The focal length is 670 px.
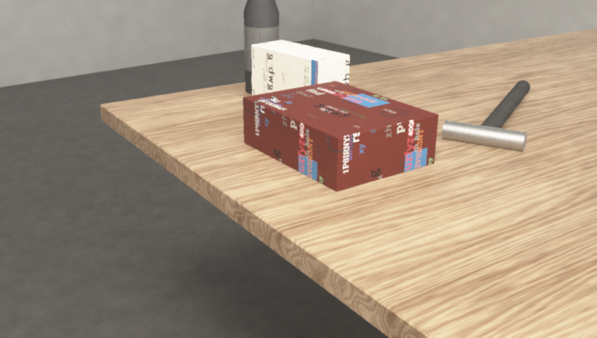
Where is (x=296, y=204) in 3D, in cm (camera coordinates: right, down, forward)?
(-0.3, 3.9, 73.8)

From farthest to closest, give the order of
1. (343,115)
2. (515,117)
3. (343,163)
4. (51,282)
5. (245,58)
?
(51,282)
(245,58)
(515,117)
(343,115)
(343,163)

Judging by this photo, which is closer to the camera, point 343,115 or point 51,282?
point 343,115

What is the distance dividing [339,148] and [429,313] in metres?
0.257

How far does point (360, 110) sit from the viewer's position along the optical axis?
33.21 inches

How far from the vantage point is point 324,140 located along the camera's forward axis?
0.769 m

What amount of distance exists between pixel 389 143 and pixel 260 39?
41.3cm

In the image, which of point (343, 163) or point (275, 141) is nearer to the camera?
point (343, 163)

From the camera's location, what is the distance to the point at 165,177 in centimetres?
250.2

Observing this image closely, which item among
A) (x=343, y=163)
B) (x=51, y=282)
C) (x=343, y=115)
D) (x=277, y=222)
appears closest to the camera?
(x=277, y=222)

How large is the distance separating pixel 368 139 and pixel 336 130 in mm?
39

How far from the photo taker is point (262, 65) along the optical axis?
41.96 inches

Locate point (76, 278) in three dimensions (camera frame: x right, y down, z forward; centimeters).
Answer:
(-60.7, 29.9, 182.9)

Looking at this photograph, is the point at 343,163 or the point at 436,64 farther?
the point at 436,64

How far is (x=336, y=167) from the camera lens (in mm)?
761

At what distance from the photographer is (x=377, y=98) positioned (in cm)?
89.6

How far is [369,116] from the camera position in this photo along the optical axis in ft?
2.696

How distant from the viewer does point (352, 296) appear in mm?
593

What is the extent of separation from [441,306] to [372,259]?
92 mm

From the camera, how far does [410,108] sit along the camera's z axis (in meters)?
0.854

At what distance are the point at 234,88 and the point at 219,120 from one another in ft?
0.630

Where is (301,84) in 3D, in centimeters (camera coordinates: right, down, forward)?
(0.5, -12.8, 100.7)

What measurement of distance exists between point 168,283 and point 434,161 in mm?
1127
